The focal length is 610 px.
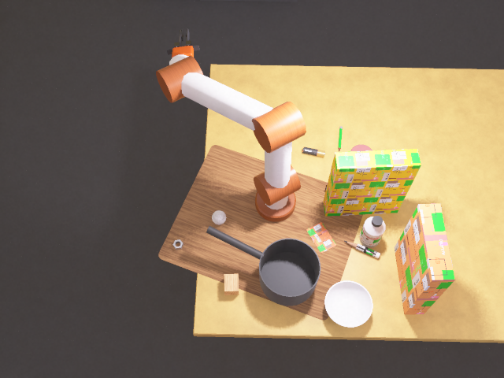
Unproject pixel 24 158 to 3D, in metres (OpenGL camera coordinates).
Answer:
(-1.020, 0.136, -2.746)

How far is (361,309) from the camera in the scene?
171.3 centimetres

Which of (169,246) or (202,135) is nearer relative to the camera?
(169,246)

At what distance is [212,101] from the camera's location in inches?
61.61

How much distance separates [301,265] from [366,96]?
0.652 m

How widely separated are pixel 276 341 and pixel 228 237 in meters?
0.829

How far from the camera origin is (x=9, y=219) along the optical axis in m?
2.608

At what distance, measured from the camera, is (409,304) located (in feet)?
5.456

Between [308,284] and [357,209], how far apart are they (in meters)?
0.271

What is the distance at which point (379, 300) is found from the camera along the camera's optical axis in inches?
68.34

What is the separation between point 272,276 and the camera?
1763mm

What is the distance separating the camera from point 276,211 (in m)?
1.824

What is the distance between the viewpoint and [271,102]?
204.8 centimetres

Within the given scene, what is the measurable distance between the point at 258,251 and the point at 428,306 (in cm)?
48.1

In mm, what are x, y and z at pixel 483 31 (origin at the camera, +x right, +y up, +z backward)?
(1170, 799, -3098)

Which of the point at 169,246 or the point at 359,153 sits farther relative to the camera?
the point at 169,246

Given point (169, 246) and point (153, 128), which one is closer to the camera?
point (169, 246)
